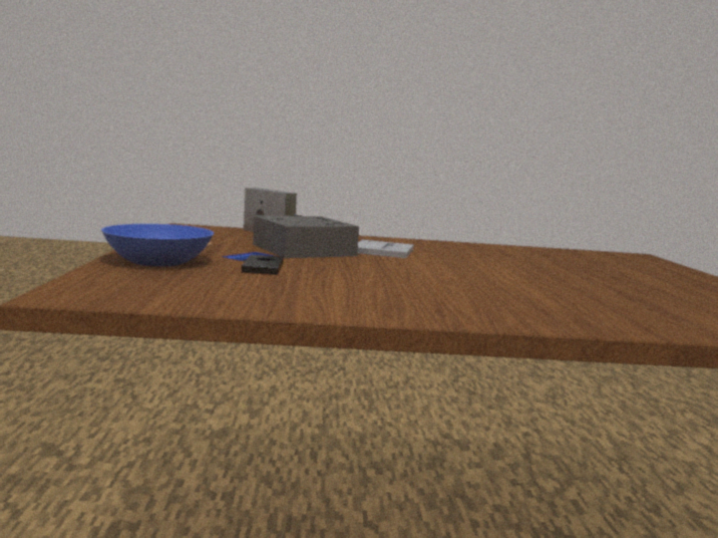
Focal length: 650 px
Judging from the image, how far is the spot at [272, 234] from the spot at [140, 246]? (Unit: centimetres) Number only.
29.0
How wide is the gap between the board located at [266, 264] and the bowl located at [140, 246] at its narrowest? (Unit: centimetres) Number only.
6.3
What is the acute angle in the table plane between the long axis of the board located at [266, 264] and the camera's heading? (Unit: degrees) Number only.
3
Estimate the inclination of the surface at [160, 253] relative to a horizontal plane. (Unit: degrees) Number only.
52
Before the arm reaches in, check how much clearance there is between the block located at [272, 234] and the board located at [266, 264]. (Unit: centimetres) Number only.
5.2
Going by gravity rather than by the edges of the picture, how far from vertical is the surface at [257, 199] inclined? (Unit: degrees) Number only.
1
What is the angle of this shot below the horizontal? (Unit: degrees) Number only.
10
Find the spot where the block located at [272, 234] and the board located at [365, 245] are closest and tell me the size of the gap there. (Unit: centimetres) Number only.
1.0
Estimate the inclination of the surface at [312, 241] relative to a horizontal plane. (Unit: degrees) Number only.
90
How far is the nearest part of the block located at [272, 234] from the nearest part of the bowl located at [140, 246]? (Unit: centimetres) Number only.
13.6
